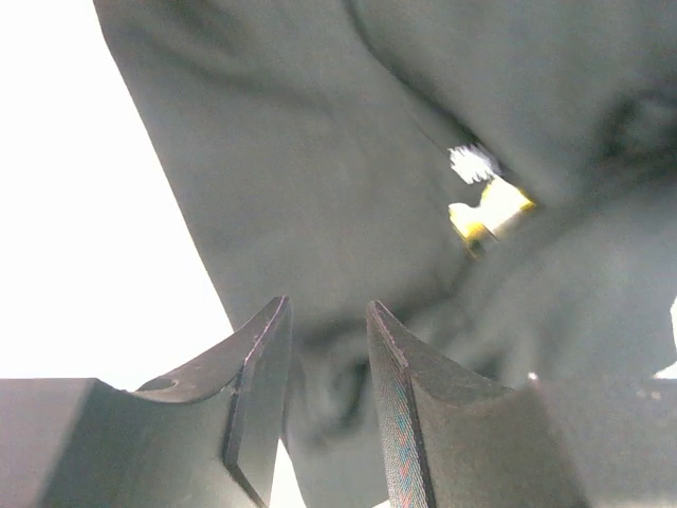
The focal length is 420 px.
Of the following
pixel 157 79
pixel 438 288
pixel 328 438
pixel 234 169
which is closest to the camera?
pixel 157 79

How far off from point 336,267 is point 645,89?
0.197 metres

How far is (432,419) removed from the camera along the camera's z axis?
0.063m

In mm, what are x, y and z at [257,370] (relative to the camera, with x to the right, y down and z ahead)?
(-15, 24, 87)

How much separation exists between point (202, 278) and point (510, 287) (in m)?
0.183

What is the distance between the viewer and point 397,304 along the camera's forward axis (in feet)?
0.799

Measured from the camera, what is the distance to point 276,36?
16.8 cm

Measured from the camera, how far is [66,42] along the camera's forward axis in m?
0.151

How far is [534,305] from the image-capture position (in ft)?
0.852

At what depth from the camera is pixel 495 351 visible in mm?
261

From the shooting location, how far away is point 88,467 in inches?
1.35

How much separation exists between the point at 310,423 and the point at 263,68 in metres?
0.209

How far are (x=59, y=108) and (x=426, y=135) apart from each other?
159 millimetres

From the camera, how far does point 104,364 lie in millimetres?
210

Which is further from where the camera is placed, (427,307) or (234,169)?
(427,307)

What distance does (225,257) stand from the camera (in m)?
0.203

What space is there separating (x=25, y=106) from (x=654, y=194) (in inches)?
12.67

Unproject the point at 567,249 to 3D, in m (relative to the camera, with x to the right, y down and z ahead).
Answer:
(0.146, -0.005, 0.252)

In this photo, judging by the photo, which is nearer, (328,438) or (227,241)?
(227,241)

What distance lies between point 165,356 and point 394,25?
194 millimetres

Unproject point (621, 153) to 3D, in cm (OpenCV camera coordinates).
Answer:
(17.1, -6.1, 24.0)

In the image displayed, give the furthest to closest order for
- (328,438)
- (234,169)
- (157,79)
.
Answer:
(328,438), (234,169), (157,79)

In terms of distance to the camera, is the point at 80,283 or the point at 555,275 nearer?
the point at 80,283
